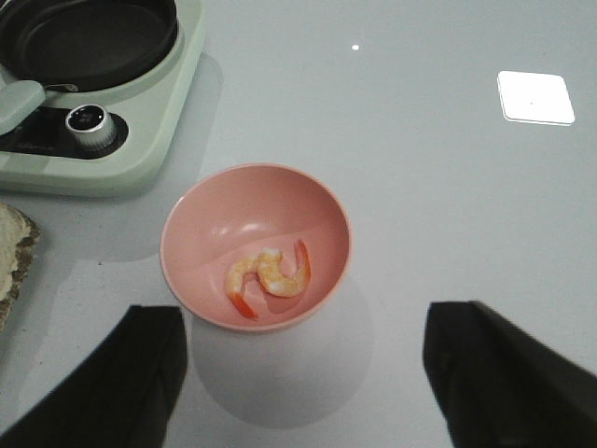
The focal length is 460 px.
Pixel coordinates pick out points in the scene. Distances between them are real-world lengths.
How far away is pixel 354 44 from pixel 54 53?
31.4cm

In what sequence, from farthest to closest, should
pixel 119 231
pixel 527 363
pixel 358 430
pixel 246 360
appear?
pixel 119 231 > pixel 246 360 > pixel 358 430 > pixel 527 363

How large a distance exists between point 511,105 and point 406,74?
0.373 feet

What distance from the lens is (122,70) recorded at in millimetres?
398

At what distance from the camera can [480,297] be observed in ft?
1.196

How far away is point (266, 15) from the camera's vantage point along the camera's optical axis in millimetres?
565

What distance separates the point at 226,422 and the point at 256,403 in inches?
0.90

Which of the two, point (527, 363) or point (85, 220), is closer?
point (527, 363)

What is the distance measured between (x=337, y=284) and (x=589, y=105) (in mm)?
366

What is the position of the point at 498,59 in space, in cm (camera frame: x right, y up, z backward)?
(22.8, 17.3, -52.2)

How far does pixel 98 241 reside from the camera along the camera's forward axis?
0.390 meters

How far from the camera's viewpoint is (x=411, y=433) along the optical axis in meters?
0.311

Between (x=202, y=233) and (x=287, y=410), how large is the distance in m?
0.142

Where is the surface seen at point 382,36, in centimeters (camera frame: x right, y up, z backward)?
(10.2, 20.7, -54.3)

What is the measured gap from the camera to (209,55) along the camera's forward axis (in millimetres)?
523

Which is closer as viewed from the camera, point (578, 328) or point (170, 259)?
point (170, 259)

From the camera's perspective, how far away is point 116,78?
399 millimetres

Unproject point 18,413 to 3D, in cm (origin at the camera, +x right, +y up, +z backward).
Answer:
(-18.9, -13.7, -31.5)

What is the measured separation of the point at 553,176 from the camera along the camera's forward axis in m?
0.430

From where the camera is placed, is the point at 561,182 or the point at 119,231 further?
the point at 561,182

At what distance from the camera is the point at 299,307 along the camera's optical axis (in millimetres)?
340

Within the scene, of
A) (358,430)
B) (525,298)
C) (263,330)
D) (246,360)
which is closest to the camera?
(263,330)

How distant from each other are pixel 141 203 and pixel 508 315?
0.319 meters
